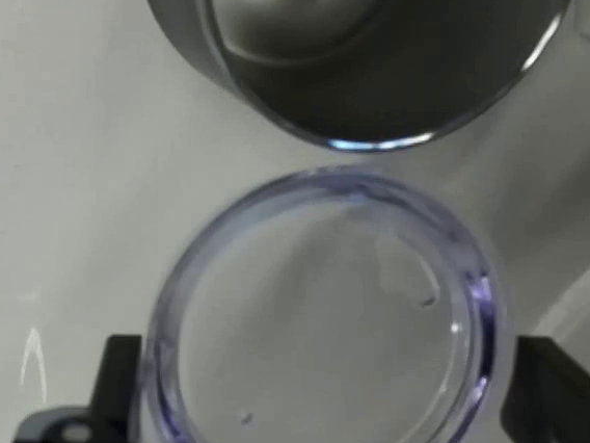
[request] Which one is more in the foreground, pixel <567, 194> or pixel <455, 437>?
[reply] That's pixel <455, 437>.
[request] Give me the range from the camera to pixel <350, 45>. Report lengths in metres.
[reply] Roughly 0.237m.
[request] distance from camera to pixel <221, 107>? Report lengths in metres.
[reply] It's about 0.275m away.
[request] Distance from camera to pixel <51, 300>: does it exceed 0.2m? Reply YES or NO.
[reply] YES
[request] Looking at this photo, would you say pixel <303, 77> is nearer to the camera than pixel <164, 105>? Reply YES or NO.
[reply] YES
